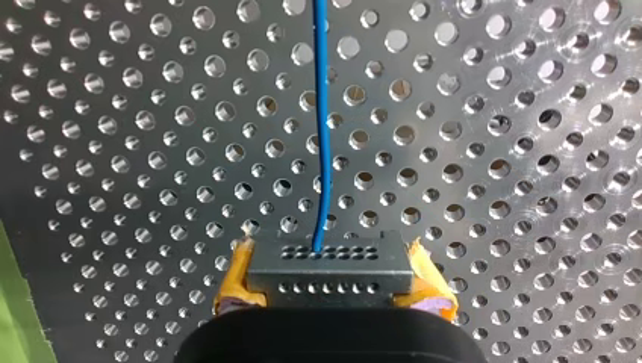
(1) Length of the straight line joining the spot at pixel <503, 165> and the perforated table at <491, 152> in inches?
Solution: approx. 0.5 inches
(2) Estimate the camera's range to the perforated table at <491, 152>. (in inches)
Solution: approx. 8.0 inches
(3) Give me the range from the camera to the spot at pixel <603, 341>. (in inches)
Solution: approx. 9.1 inches
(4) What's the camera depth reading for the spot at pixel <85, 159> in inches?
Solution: approx. 9.1 inches
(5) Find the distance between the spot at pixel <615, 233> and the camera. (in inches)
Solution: approx. 8.2 inches
